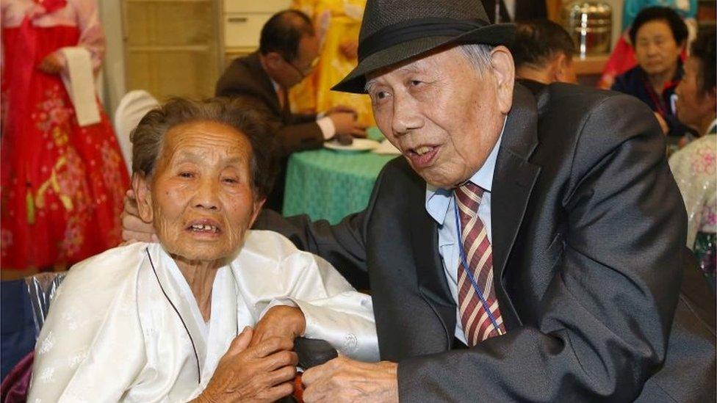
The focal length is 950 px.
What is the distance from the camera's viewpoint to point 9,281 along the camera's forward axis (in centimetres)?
202

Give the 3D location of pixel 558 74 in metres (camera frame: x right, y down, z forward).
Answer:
(0.73, -0.47, 3.47)

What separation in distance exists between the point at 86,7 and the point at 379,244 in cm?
311

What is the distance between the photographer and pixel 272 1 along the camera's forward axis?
7688 millimetres

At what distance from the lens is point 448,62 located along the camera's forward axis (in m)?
1.71

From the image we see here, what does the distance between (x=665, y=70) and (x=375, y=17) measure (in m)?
4.07

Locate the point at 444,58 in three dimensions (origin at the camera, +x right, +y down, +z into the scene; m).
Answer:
(0.16, -0.26, 1.71)

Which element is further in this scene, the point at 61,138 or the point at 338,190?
the point at 61,138

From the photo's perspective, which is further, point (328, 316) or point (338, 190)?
point (338, 190)

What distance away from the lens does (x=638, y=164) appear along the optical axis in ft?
5.34

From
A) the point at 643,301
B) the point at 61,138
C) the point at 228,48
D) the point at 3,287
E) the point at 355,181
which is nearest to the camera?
the point at 643,301

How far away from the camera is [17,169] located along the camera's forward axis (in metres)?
4.52

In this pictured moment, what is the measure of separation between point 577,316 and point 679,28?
447 centimetres

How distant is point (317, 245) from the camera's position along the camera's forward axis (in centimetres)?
227

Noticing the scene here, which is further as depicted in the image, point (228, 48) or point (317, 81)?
point (228, 48)

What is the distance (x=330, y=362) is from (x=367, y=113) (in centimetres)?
330

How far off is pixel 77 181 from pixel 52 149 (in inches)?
7.6

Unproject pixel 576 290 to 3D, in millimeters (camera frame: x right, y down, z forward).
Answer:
(370, 151, 1611)

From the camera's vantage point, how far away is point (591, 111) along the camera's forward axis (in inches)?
66.7

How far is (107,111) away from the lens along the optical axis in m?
6.34

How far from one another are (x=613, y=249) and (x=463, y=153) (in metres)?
0.34

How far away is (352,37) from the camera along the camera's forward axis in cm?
514

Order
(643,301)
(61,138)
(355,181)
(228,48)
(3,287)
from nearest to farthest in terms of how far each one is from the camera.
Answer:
(643,301) → (3,287) → (355,181) → (61,138) → (228,48)
